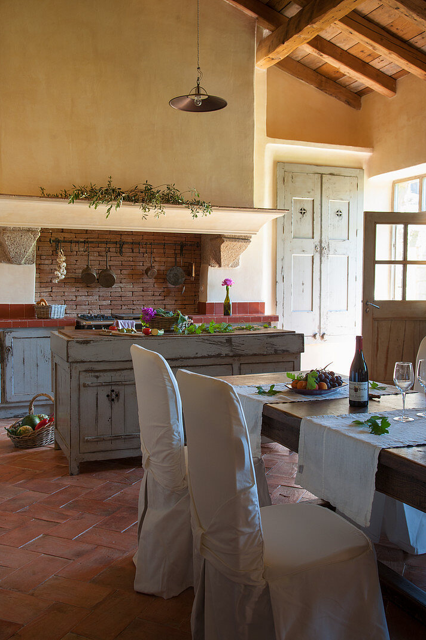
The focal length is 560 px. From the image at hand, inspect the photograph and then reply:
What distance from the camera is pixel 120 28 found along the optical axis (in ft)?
19.2

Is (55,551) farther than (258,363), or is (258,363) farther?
(258,363)

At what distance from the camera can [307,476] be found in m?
2.04

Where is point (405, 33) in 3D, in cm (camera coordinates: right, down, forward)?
(201, -299, 579)

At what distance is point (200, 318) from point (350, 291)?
2226 millimetres

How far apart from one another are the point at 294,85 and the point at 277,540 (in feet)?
21.7

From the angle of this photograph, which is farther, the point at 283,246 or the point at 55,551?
the point at 283,246

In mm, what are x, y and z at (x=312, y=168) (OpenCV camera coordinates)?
(1270, -1941, 7106)

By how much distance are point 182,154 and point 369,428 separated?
187 inches

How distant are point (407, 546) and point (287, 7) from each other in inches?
230

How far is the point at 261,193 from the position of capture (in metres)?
6.98

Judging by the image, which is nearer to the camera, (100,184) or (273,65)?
(100,184)

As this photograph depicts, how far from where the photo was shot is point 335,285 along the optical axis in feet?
23.9

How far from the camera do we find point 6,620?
7.14ft

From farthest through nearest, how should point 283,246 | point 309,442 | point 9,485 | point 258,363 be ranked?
point 283,246 → point 258,363 → point 9,485 → point 309,442

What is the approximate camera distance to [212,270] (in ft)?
22.1

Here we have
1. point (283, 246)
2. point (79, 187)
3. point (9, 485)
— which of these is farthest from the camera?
point (283, 246)

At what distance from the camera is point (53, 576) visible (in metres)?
2.50

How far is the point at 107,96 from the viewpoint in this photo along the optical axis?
5803 millimetres

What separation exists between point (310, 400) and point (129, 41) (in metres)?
4.95

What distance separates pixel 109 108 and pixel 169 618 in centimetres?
505

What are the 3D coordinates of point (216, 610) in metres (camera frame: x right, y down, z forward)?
(0.01, 0.91, 1.73)

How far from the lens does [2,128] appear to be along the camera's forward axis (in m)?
5.47
